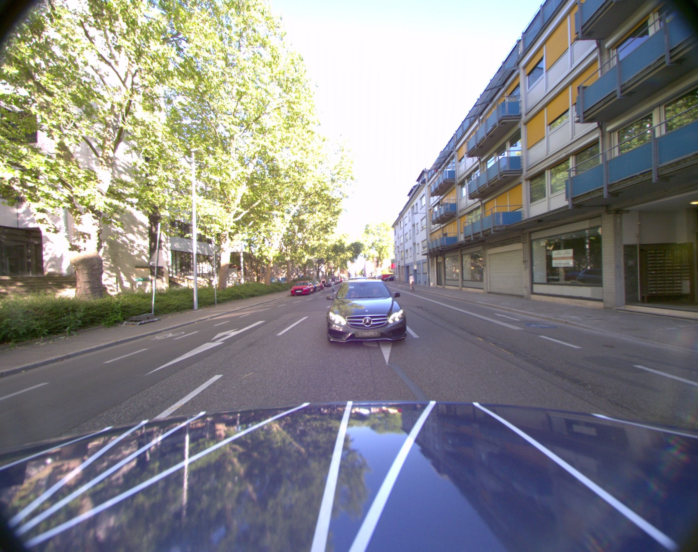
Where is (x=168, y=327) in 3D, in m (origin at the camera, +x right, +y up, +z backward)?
(-7.08, -1.88, -9.53)

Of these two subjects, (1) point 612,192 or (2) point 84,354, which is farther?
(1) point 612,192

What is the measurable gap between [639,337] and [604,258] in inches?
144

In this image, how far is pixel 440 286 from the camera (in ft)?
83.3

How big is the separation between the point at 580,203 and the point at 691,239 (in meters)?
4.01

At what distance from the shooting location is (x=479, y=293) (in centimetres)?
1747

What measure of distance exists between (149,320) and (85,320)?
5.93 ft

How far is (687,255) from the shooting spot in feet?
26.0

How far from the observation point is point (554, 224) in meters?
10.6

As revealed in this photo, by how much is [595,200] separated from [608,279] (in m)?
2.98

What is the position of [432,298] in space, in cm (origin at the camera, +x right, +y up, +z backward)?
(576, -138, -1711)

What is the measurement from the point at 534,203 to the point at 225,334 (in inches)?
574

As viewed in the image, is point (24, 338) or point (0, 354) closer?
point (0, 354)

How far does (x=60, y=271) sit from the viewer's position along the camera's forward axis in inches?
621

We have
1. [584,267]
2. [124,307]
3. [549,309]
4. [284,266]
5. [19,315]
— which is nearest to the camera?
[19,315]

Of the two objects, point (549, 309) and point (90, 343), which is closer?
point (90, 343)

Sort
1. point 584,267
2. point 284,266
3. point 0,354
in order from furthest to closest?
point 284,266
point 584,267
point 0,354

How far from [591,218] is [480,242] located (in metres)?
8.00

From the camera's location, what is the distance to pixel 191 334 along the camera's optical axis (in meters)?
8.41

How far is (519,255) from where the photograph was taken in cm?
1306

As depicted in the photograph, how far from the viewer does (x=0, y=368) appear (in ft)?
17.3

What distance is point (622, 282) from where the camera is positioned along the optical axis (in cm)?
810

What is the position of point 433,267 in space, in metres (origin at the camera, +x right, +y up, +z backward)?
(9.51, 1.25, -28.21)
